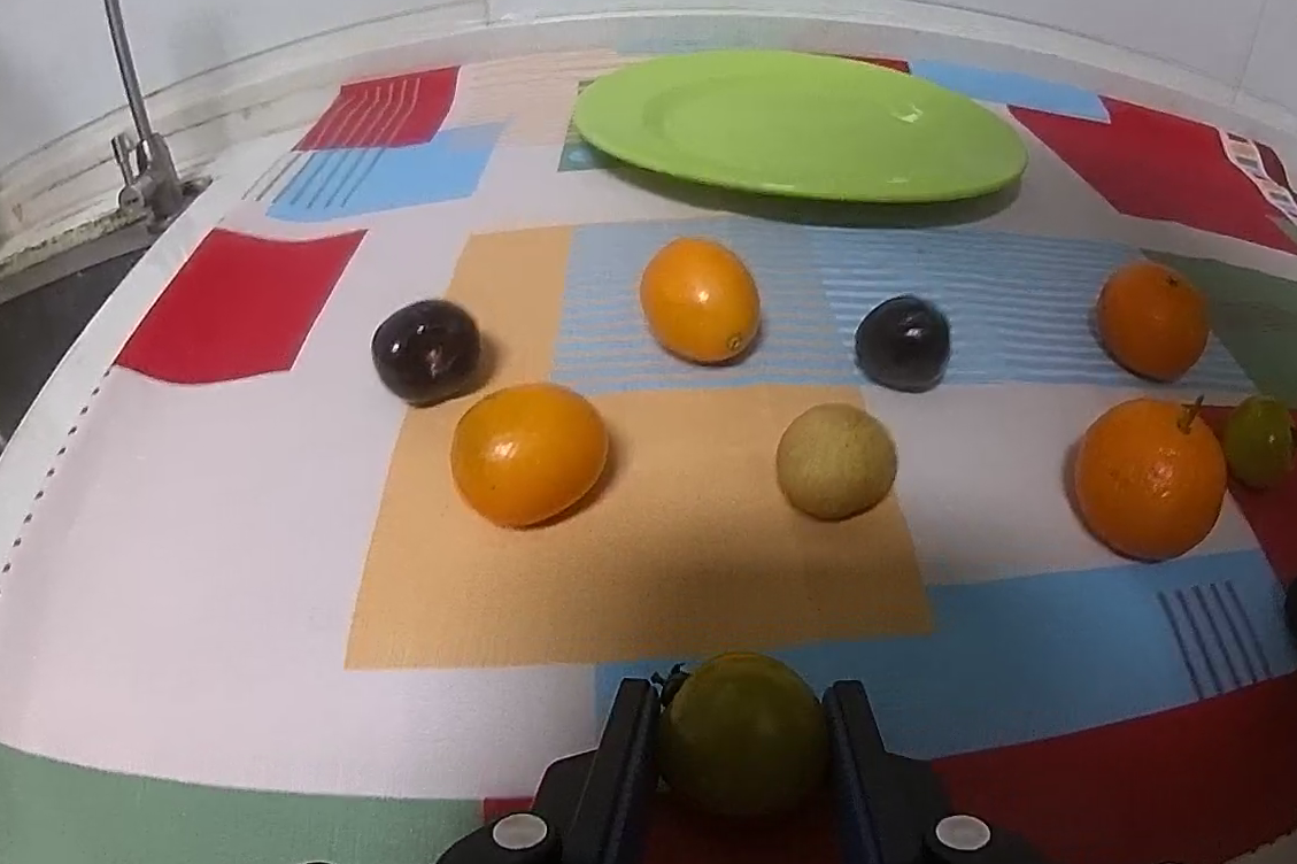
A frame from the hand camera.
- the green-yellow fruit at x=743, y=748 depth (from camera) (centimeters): 10
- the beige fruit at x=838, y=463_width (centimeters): 3
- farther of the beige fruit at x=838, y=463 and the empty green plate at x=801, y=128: empty green plate
